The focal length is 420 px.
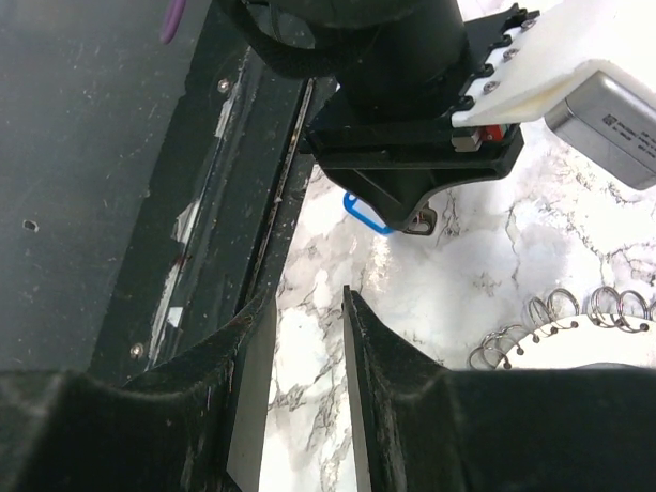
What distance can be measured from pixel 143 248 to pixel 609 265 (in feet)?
1.132

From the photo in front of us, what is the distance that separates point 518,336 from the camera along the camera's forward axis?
25.2 centimetres

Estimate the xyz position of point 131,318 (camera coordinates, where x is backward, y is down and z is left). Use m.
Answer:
(-0.348, 0.060, 0.164)

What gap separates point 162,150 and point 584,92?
1.139 feet

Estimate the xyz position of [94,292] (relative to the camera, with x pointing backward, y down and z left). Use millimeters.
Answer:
(-368, 41, 207)

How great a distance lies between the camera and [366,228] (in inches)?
11.85

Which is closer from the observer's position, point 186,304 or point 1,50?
point 186,304

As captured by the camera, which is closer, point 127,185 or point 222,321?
point 222,321

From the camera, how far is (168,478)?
0.186 ft

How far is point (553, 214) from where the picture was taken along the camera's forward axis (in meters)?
0.262

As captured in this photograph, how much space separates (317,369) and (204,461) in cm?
23.1

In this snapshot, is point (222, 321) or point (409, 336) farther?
point (222, 321)

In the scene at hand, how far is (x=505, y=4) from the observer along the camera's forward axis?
306 millimetres

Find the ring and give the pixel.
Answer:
(561, 293)

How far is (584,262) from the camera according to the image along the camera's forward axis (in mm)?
249

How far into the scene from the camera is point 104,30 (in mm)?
455

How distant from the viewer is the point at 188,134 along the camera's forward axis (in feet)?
1.234

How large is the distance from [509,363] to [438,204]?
110 millimetres
